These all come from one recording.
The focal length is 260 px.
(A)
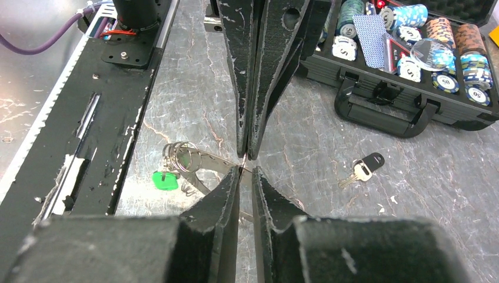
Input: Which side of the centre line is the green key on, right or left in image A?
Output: Left
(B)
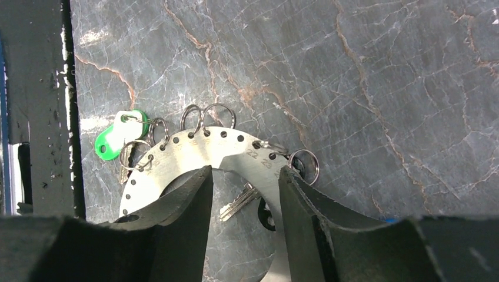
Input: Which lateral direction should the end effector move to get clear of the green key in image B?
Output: Right
